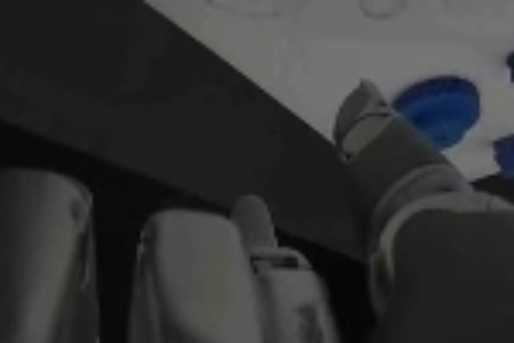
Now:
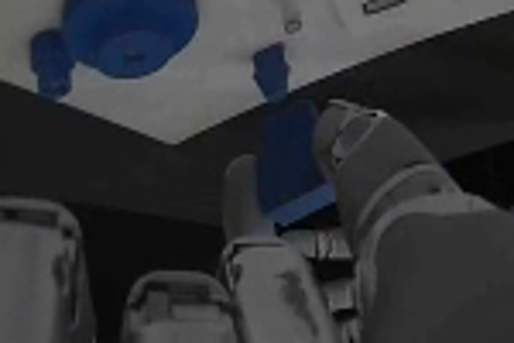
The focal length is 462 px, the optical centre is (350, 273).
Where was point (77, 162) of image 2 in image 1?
[333, 209]
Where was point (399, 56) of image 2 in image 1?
out of view
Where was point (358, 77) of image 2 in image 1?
out of view
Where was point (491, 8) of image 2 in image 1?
out of view
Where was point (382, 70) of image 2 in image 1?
out of view
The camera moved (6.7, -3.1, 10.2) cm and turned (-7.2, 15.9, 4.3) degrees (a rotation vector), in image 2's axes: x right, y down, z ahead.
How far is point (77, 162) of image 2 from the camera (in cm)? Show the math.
Same point in image 1: (333, 209)
Lens distortion: too large to triangulate
Depth: about 31.5 cm
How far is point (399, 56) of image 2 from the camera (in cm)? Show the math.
Same point in image 1: out of view, so can't triangulate
Depth: about 32.7 cm
